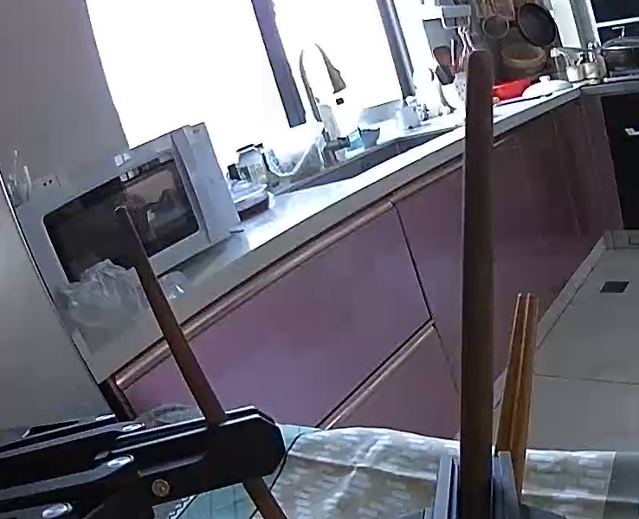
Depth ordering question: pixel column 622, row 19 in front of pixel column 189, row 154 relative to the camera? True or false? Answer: False.
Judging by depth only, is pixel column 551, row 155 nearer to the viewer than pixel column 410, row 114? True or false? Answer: True.
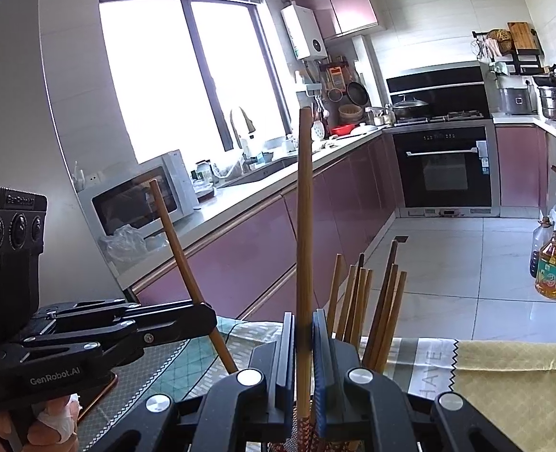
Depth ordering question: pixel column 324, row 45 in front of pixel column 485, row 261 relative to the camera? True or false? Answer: False.
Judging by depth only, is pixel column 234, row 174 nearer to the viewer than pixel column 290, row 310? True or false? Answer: False.
